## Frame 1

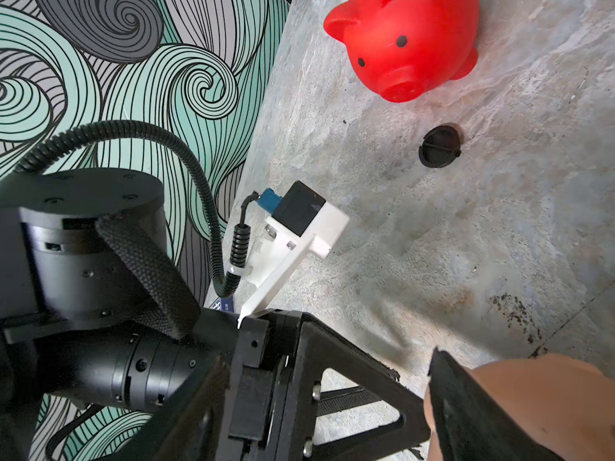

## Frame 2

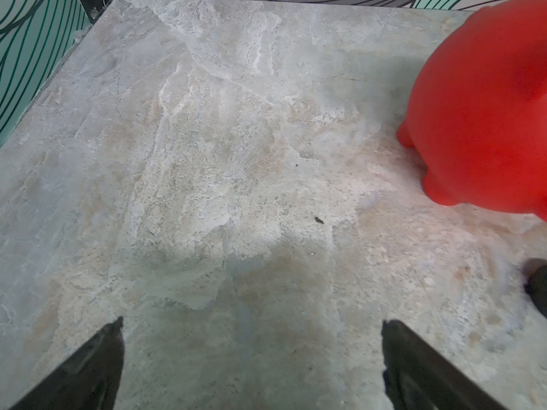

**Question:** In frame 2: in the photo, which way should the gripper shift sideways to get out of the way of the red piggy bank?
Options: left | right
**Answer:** left

